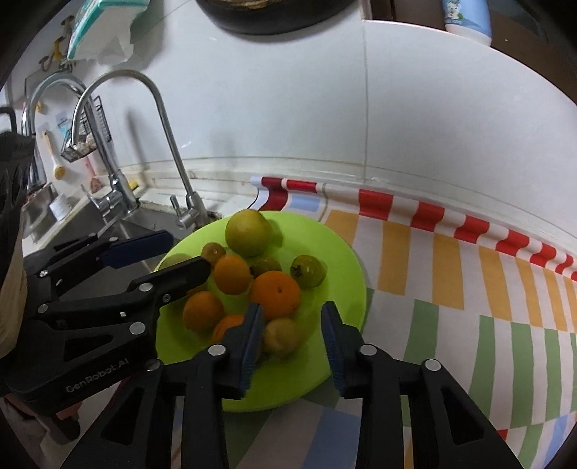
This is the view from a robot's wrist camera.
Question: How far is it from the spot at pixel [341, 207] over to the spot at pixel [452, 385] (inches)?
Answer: 10.1 inches

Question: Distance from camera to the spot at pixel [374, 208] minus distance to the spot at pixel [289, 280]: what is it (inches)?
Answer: 3.5 inches

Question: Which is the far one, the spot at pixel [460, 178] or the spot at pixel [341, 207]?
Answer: the spot at pixel [341, 207]

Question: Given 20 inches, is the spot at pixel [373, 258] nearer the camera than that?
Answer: yep

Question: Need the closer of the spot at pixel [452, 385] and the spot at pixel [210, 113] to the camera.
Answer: the spot at pixel [452, 385]

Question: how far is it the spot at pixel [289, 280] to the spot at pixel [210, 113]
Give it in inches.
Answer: 11.3 inches

